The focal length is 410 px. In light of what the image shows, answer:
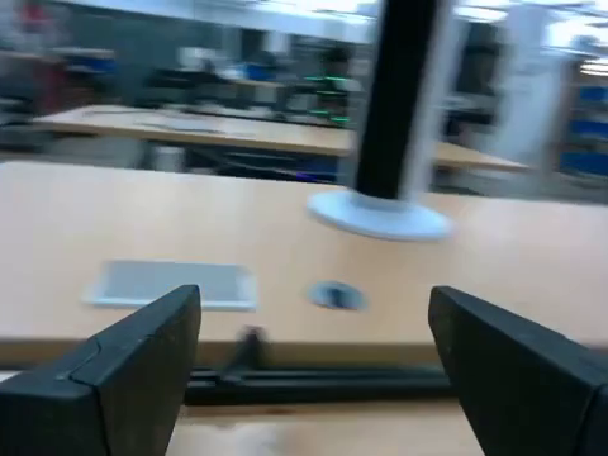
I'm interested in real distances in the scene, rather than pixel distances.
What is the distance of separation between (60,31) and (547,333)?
5.45 m

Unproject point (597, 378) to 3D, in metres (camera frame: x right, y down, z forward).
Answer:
(0.043, 0.022, 0.063)

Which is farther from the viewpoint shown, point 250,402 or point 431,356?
point 431,356

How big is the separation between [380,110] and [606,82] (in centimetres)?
521.6

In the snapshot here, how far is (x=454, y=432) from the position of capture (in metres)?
0.34

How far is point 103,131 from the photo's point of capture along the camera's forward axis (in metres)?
1.29

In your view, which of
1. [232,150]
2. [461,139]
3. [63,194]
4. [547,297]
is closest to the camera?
[547,297]

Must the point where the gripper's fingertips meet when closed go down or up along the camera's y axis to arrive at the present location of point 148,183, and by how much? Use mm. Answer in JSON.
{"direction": "up", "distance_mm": 123}

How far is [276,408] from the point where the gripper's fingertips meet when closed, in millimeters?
262

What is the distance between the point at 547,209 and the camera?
1.20 m

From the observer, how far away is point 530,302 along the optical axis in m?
0.59

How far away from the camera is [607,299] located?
640 millimetres

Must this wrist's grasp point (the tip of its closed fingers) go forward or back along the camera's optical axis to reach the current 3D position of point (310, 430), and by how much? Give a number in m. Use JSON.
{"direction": "forward", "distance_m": 0.210}

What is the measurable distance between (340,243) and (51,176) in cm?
64.9

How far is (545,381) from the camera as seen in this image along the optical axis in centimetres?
6.9

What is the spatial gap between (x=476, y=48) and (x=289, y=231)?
7.414 feet

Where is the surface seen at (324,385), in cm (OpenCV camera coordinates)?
(1.7, 13.5, 35.1)

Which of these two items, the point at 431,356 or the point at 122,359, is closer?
the point at 122,359

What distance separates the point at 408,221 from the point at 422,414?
1.721 feet

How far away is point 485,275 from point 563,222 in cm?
55.5

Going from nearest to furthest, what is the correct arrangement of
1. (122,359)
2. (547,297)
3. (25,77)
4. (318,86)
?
1. (122,359)
2. (547,297)
3. (318,86)
4. (25,77)

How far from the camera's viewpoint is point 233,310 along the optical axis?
0.46 metres

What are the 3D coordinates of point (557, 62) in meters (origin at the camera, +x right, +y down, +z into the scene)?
(2.874, -1.877, 4.809)

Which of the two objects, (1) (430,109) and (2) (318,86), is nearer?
(1) (430,109)

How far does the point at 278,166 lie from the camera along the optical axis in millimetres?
1528

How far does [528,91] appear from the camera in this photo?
492.0 cm

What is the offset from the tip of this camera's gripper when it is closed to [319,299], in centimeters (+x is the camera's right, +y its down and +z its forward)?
(1.5, 6.8, 39.7)
